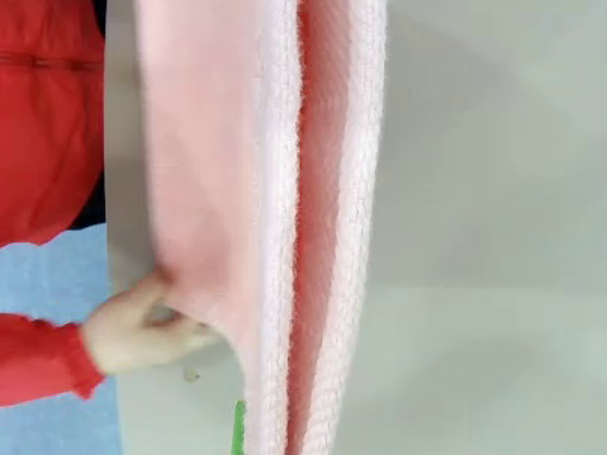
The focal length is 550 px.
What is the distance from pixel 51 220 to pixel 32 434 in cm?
164.8

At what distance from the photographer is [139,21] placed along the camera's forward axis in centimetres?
54.6

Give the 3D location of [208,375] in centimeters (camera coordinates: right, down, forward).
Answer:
(-10.5, 16.3, 58.1)

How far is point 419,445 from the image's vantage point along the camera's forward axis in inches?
20.99

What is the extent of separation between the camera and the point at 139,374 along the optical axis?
60.3cm

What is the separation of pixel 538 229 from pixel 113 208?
442 mm

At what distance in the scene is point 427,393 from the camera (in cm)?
52.4

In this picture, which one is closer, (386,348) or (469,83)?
(469,83)

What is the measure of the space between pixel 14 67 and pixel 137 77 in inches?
5.71

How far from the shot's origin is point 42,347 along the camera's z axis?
43.6cm

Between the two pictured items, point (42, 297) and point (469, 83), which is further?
point (42, 297)

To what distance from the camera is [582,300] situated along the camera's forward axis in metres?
0.476

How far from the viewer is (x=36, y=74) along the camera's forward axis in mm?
471

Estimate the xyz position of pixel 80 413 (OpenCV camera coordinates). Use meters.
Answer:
(-0.789, 0.647, 1.738)

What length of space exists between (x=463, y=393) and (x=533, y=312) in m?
0.109

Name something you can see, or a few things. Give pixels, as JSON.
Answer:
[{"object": "hanging towel", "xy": [276, 264]}]

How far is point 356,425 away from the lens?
54.7 cm
